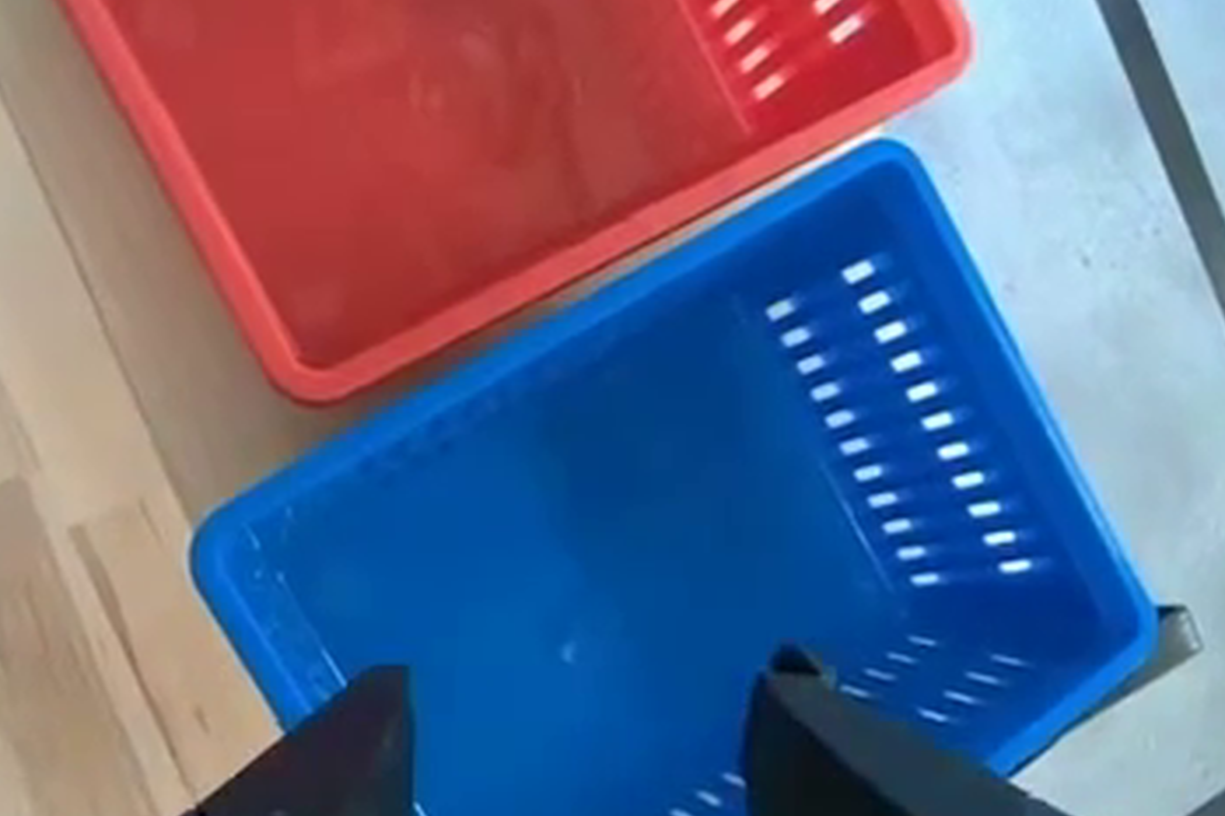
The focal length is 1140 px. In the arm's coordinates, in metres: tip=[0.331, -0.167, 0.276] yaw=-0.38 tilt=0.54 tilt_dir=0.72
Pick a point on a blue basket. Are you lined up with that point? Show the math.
Blue basket: pixel (743, 471)
Going straight down, the gripper lands at: (285, 664)
Offset right in the image ~ 0.091 m
Offset up in the image ~ 0.047 m
Image right, in the arm's axes = (cos(yaw), sin(yaw)) = (cos(-0.38), sin(-0.38)) = (0.929, -0.371)
Image up, in the arm's axes = (-sin(yaw), cos(yaw)) = (0.371, 0.929)
Move = offset right * image right + offset up * image up = 0.091 * (0.929, -0.371) + 0.047 * (0.371, 0.929) = (0.102, 0.010) m
New position = tip + move = (0.331, -0.167) + (0.102, 0.010) = (0.433, -0.157) m
Length of the move = sqrt(0.102**2 + 0.010**2) = 0.102 m
Lined up (within 0.02 m)? 0.102 >= 0.02, so no
